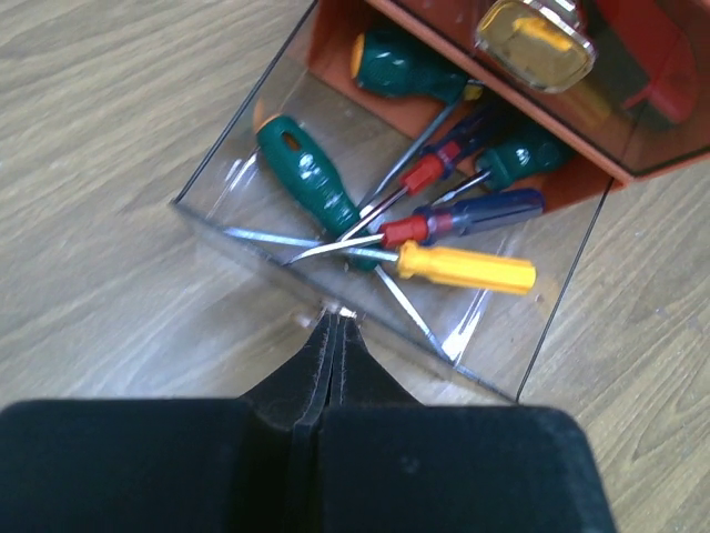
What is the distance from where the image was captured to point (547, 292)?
26.5cm

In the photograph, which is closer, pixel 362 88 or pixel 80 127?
pixel 80 127

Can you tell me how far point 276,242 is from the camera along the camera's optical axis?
228 mm

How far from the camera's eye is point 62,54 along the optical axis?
0.214 metres

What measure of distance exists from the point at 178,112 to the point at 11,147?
0.254 feet

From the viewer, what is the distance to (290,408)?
2.91 inches

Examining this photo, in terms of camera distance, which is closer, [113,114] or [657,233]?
[113,114]

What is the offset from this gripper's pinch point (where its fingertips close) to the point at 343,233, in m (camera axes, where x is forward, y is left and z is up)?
(0.063, 0.001, 0.037)

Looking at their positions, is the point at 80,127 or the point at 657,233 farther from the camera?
the point at 657,233

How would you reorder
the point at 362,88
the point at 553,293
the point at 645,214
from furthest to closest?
the point at 645,214, the point at 553,293, the point at 362,88

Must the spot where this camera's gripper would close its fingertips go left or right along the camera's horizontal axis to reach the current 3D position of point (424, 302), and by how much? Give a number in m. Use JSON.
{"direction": "right", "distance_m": 0.044}

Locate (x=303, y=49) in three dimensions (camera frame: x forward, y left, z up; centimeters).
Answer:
(22.0, 2.8, 11.3)

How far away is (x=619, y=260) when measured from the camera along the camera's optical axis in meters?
0.282

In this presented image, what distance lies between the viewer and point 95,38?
8.62 inches

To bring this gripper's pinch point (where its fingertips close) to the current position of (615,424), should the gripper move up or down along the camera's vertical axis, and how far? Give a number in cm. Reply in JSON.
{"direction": "down", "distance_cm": 7.6}

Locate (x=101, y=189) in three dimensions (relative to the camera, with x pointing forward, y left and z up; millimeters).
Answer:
(212, 126, 41)

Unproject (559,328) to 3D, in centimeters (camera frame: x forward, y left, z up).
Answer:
(26.5, -12.4, -3.4)

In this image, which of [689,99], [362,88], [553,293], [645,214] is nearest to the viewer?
[689,99]

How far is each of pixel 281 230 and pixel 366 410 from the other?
8.03 inches

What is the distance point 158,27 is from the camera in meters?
0.227

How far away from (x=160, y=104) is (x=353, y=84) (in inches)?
4.08

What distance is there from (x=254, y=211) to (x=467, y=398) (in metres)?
0.156

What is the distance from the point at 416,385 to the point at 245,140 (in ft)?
0.531

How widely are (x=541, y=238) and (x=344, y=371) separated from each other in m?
0.213

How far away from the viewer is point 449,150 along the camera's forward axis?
22.8cm

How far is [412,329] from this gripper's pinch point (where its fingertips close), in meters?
0.100

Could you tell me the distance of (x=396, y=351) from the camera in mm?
238
